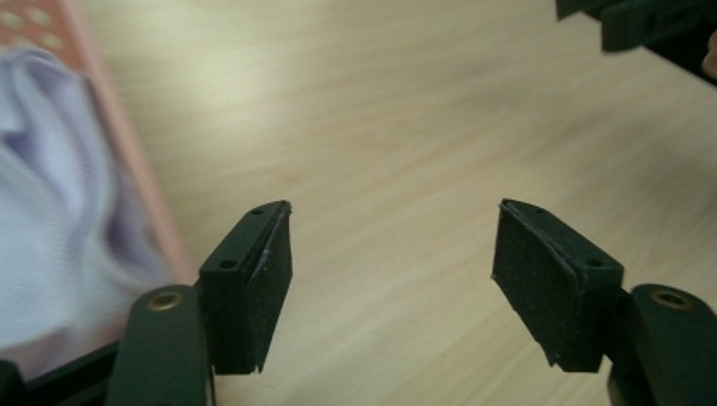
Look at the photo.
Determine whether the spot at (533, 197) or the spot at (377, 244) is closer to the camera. spot at (377, 244)
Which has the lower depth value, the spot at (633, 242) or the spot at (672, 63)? spot at (633, 242)
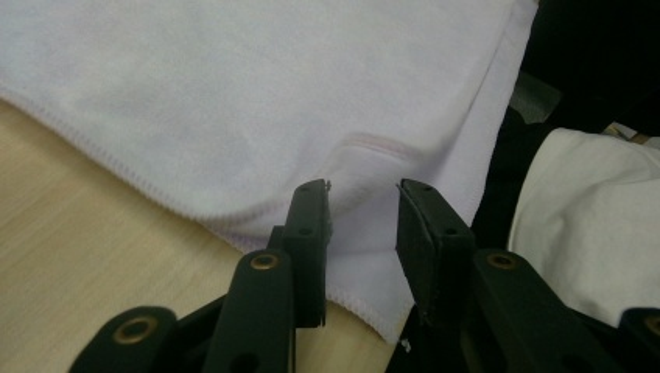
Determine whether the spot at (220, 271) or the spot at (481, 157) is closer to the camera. spot at (220, 271)
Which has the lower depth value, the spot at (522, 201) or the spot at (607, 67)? spot at (522, 201)
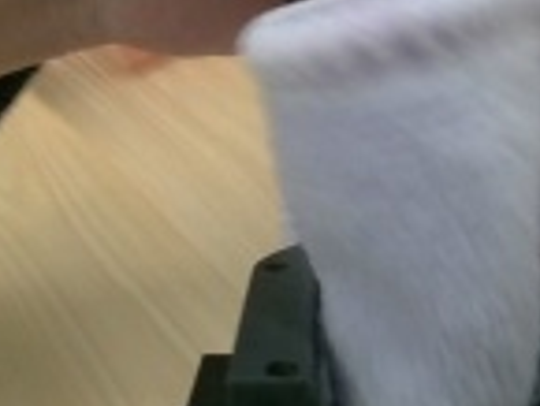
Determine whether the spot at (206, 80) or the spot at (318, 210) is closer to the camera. spot at (318, 210)
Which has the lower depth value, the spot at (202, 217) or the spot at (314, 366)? spot at (314, 366)
